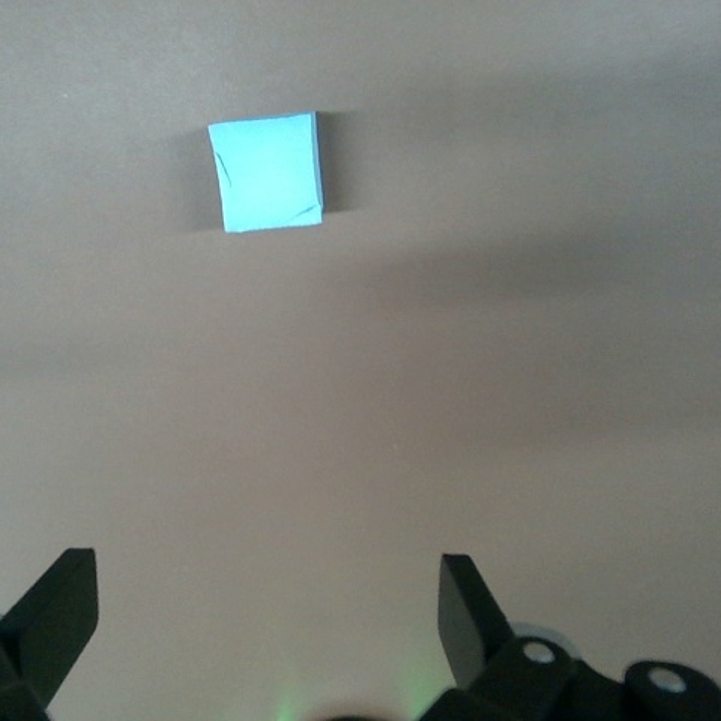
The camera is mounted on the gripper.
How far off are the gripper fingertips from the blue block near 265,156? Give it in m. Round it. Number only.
0.25
